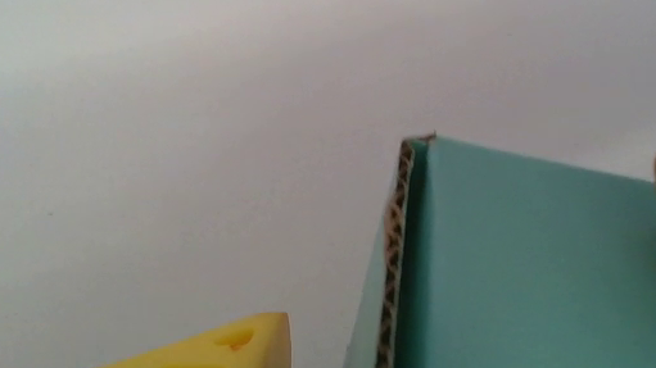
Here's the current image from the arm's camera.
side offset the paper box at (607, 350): Right: 3 cm.
